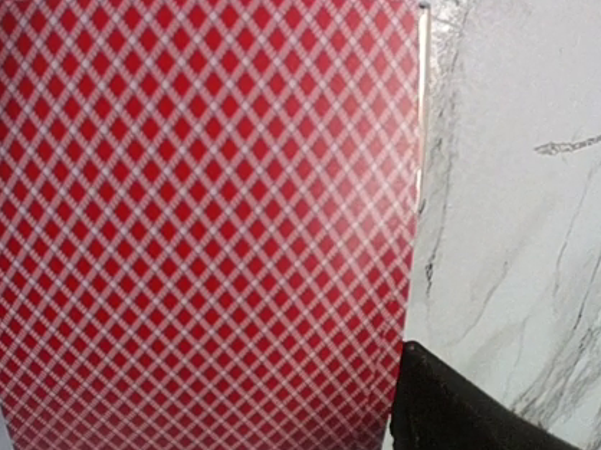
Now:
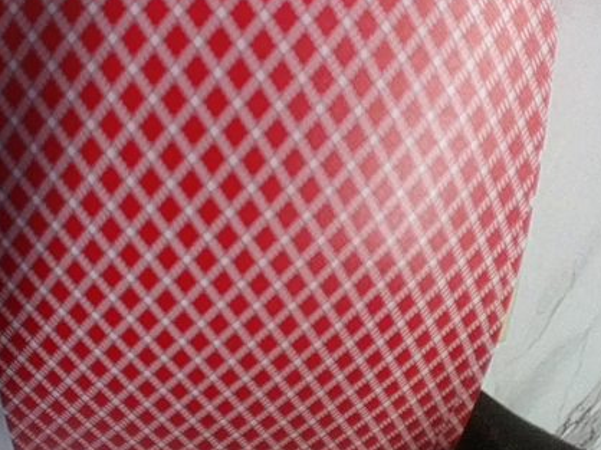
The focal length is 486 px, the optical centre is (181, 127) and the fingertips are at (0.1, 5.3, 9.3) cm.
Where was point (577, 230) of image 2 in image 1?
[506, 221]
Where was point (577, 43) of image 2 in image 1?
[501, 49]
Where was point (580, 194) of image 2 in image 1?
[507, 188]
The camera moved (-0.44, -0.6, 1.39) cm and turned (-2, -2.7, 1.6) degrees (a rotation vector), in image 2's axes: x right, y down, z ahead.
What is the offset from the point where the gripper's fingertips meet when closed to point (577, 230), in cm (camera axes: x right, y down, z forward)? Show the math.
Same point in image 1: (506, 221)
Lens distortion: too large to triangulate
Depth by eye ≈ 8.4 cm
Right of the camera ≈ 9.1 cm
Down from the camera ≈ 2.4 cm
Offset = (right, down, depth) - fingertips = (9.1, 2.4, 8.4) - (0.1, 5.3, 9.3) = (9.0, -2.9, -0.9) cm
Between the fingers? no
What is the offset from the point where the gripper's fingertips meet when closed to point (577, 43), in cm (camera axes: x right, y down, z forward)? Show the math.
Same point in image 1: (501, 49)
Lens distortion: too large to triangulate
Depth by eye ≈ 7.5 cm
Right of the camera ≈ 8.1 cm
Down from the camera ≈ -1.7 cm
Offset = (right, down, depth) - fingertips = (8.1, -1.7, 7.5) - (0.1, 5.3, 9.3) = (8.0, -7.0, -1.8) cm
Between the fingers? no
